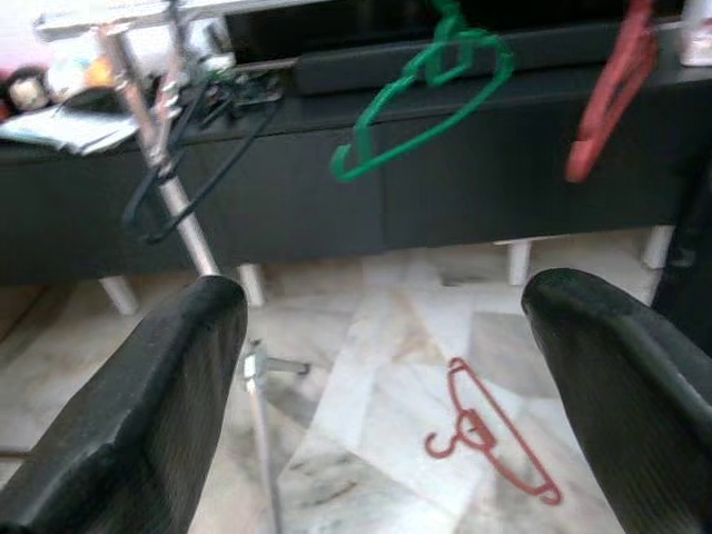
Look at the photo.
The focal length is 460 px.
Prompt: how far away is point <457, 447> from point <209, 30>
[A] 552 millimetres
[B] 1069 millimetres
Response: B

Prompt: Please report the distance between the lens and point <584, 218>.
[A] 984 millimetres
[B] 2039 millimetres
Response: A

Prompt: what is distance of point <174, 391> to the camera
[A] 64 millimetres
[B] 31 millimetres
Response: A

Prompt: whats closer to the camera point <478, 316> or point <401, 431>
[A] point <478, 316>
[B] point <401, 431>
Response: B

